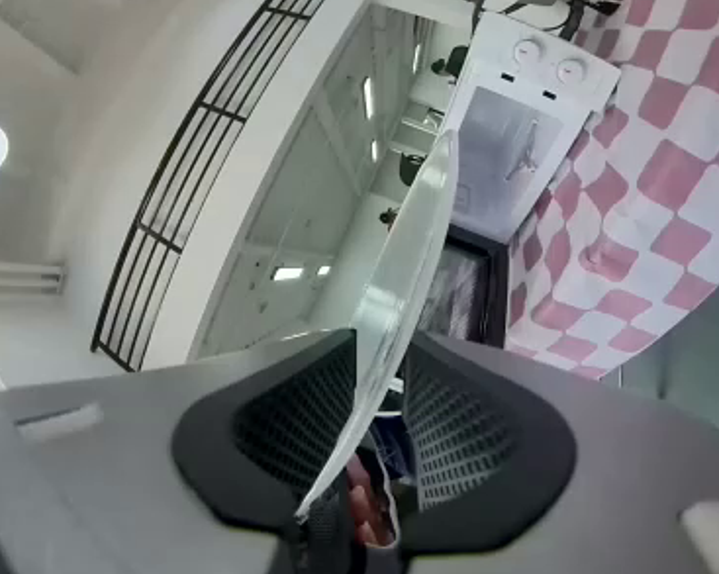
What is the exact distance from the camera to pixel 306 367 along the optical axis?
9.0 centimetres

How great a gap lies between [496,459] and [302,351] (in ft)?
0.208

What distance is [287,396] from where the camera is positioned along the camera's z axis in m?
0.083

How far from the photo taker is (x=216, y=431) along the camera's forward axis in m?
0.062

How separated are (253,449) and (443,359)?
0.188ft

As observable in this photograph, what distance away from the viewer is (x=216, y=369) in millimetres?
83

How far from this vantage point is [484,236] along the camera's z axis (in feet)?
1.980

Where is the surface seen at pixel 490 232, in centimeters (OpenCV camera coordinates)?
(28.3, -10.9, 59.5)

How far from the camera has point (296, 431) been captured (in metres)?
0.090

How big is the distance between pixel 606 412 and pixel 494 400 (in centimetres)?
2.8

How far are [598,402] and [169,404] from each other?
0.341 ft

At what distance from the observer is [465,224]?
23.77 inches

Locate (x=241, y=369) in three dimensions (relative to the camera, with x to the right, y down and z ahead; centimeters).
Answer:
(-3.3, 2.4, 8.5)

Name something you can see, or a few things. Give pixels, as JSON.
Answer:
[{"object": "plate", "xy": [416, 241]}]

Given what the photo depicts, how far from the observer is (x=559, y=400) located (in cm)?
6.7
